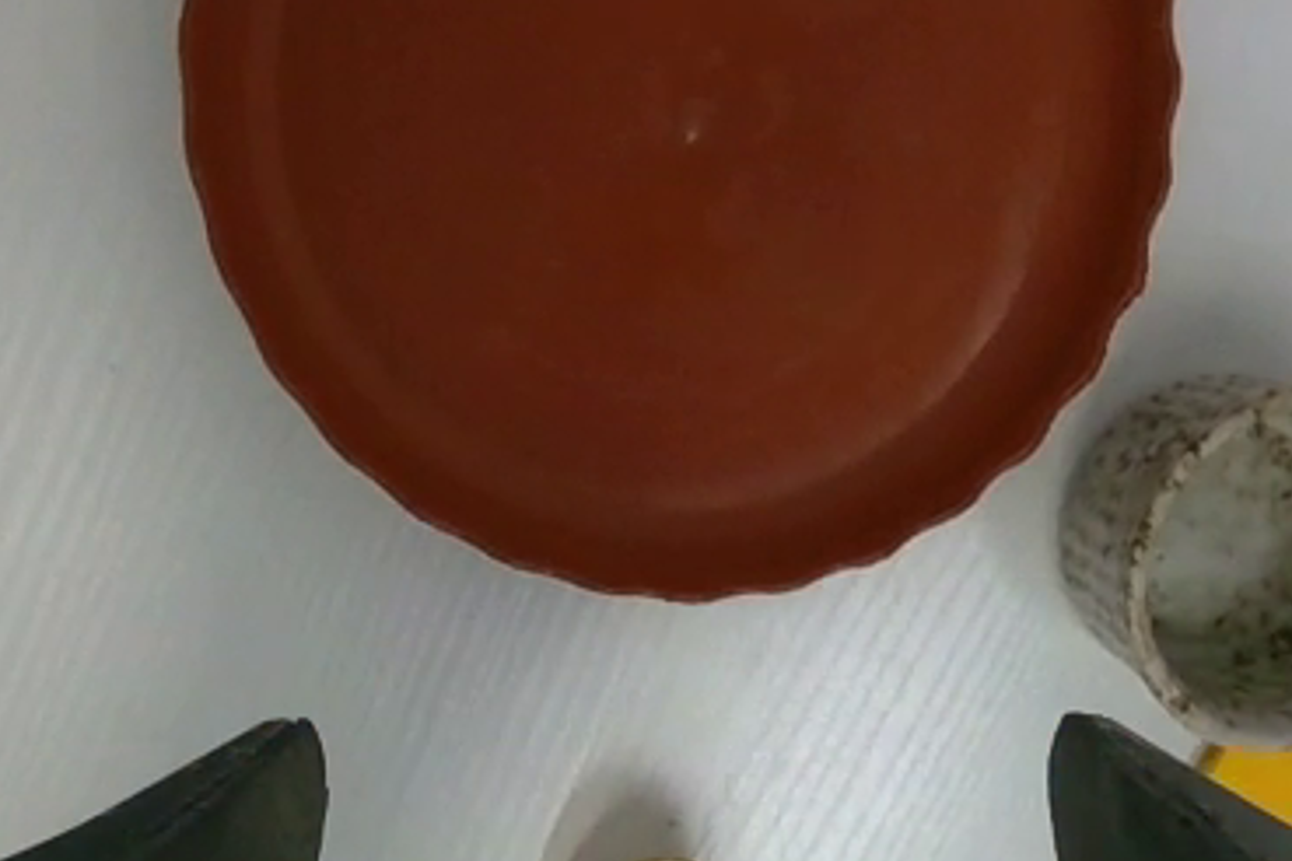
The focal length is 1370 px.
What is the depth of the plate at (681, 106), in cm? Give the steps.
True size ≈ 17.3 cm
Edges: (190, 168), (1167, 168)
Size in the image = 1167 − 190 = 977 px
Distance = focal length × true size / size in the image = 1370 × 17.3 / 977 = 24.3 cm
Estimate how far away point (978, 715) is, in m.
0.294
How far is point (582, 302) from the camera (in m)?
0.256
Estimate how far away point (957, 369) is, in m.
0.271
